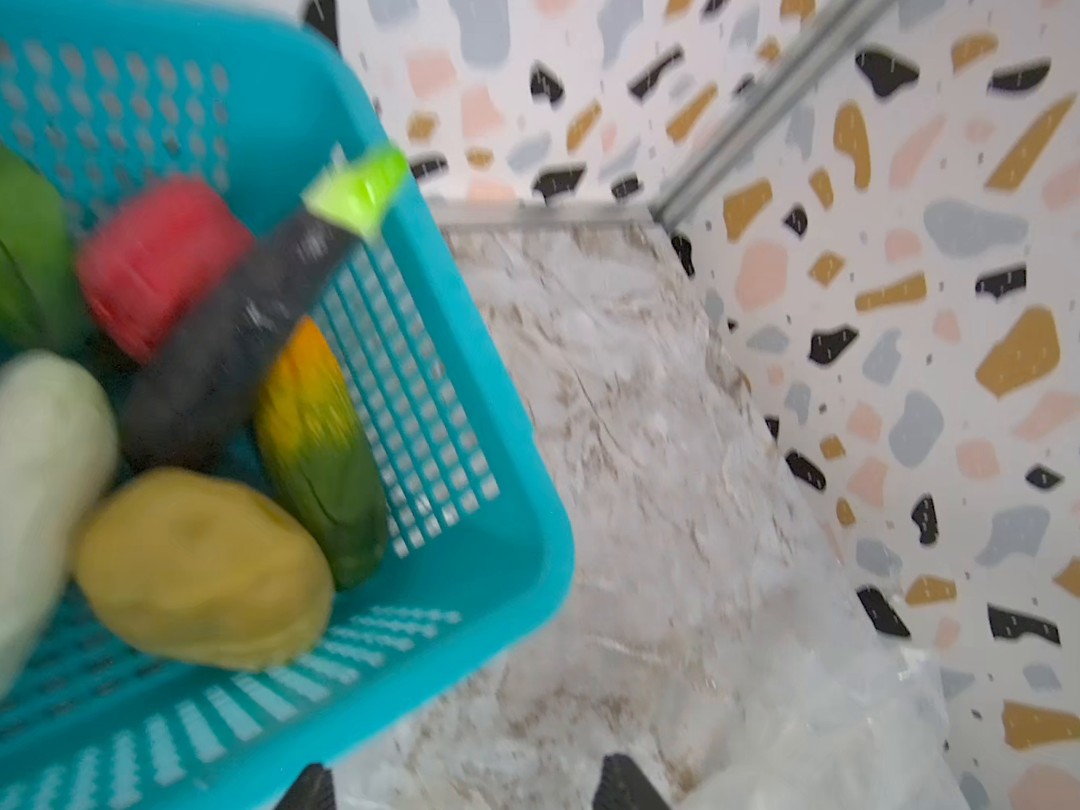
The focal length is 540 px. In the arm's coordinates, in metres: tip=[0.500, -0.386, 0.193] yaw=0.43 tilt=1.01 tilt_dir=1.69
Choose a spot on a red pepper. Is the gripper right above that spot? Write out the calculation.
Red pepper: pixel (152, 260)
Spot straight below the gripper: (288, 791)
Offset right in the picture ≈ -0.089 m
Offset up in the picture ≈ 0.171 m
Picture right, in the arm's axes = (cos(yaw), sin(yaw)) = (cos(0.43), sin(0.43)) = (0.909, 0.417)
Picture up, in the arm's axes = (-sin(yaw), cos(yaw)) = (-0.417, 0.909)
Move = offset right · picture right + offset up · picture up = -0.089 · (0.909, 0.417) + 0.171 · (-0.417, 0.909) = (-0.152, 0.118) m
Target = tip + move = (0.500, -0.386) + (-0.152, 0.118) = (0.348, -0.268) m
Length of the move = √((-0.152)² + 0.118²) = 0.192 m
Lined up (within 0.02 m)? 0.192 ≥ 0.02, so no
